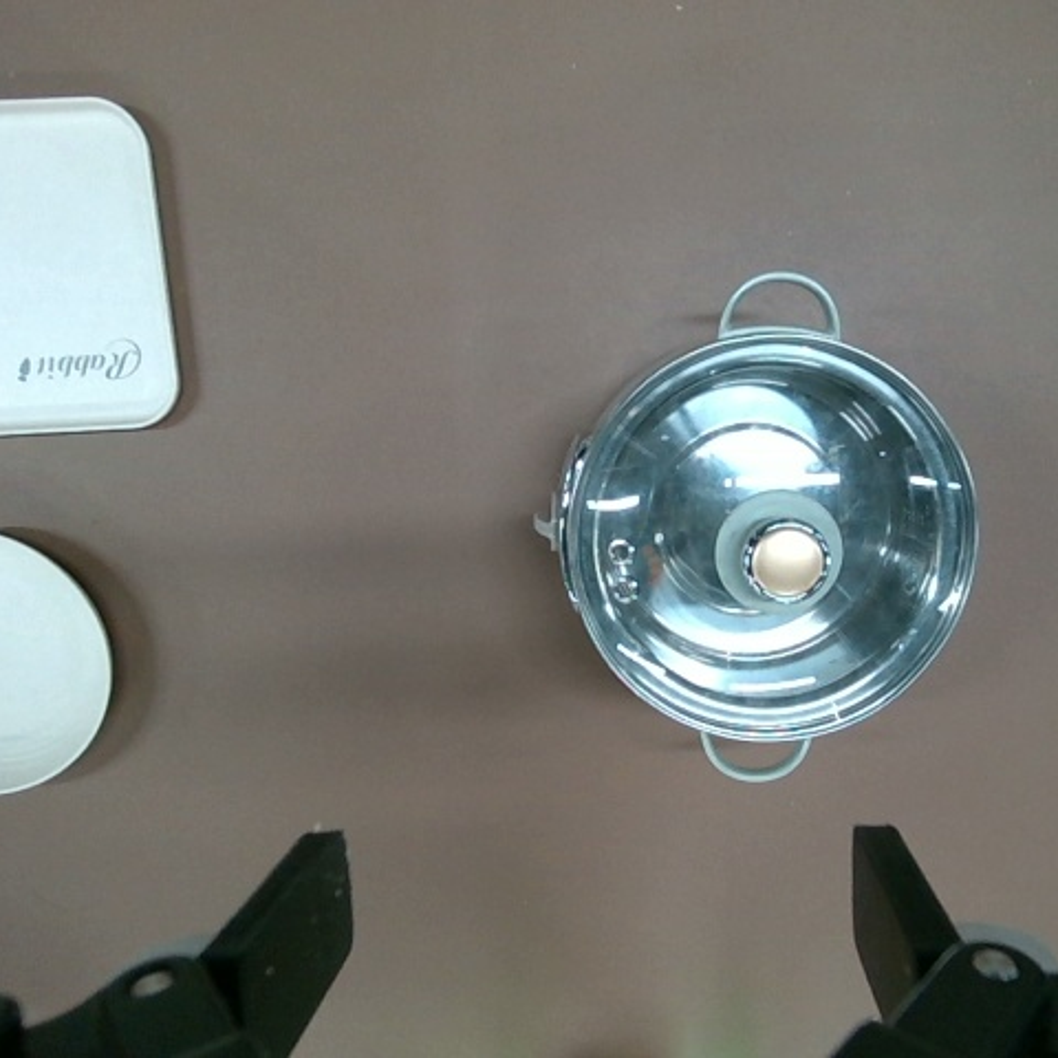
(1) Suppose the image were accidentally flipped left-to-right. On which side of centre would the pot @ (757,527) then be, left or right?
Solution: Left.
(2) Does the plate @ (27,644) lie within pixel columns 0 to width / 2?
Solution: Yes.
